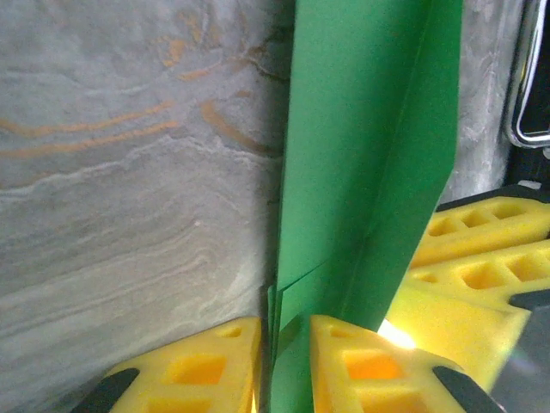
the depth at point (344,77)? I need it in inches. 3.4 inches from the camera.
the depth at point (520,209)? I need it in inches. 4.7 inches from the camera.
the depth at point (423,272)? I need it in inches. 4.1 inches from the camera.
the depth at point (113,58)? I need it in inches. 2.1 inches from the camera.
the depth at point (274,158)? I need it in inches. 3.3 inches from the camera.
